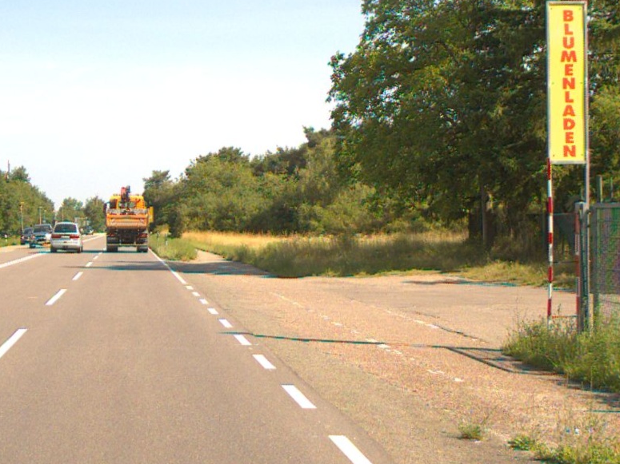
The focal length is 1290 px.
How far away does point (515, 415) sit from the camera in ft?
37.6

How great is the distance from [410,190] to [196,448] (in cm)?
3906

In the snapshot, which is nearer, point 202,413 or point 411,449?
point 411,449

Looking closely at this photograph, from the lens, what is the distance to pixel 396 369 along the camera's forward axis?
587 inches

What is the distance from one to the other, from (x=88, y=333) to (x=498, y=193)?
26.9m

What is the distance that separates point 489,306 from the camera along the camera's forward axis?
26588mm

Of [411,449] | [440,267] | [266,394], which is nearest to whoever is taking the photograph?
[411,449]

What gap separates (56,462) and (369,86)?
38507mm

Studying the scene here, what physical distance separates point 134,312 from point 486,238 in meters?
26.1

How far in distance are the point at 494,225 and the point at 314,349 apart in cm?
3432

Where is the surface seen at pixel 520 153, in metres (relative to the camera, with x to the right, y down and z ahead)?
(6.54, -2.34, 41.48)

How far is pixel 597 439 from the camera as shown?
8.69 meters

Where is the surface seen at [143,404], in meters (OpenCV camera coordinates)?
(-1.43, 1.42, 11.07)

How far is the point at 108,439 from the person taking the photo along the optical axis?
9.09m

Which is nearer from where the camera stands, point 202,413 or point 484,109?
point 202,413

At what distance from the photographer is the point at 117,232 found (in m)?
75.4

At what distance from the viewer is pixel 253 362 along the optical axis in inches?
570

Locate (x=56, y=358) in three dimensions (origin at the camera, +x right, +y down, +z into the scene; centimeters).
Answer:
(-291, 139, 1465)

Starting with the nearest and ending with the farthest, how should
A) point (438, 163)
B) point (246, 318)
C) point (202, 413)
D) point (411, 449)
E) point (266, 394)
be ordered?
point (411, 449)
point (202, 413)
point (266, 394)
point (246, 318)
point (438, 163)

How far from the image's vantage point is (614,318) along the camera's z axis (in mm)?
14411

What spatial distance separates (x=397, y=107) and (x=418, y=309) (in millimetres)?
21100

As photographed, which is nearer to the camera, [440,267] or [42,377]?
[42,377]

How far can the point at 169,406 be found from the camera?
429 inches
